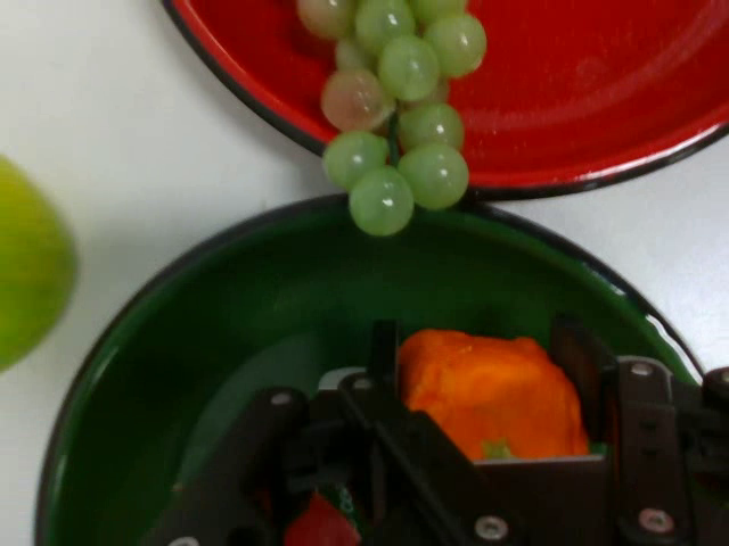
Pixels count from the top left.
[request] Pick the nearer of the spot at (42, 172) and the spot at (40, 275).
[reply] the spot at (40, 275)
[request] For this image, determine the depth of the spot at (58, 407). Report lengths in centimeters.
[reply] 24.9 centimeters
[request] Next, the distance between the spot at (40, 275) and the spot at (210, 218). Report lengths in centimeters.
[reply] 5.9 centimeters
[request] Compute the depth of the spot at (132, 511) in camera coordinates. Report lengths in centimeters.
[reply] 23.8 centimeters
[request] What is the Euclidean distance between the spot at (58, 407) and the spot at (271, 63) (centimeters)?
[reply] 14.4 centimeters
[request] Given 41 centimeters, is the spot at (210, 218) nearer the camera than that? Reply YES or NO.
[reply] YES
[request] Compute the depth of the spot at (281, 377) in camera coordinates. Report lengths in centimeters.
[reply] 24.0 centimeters
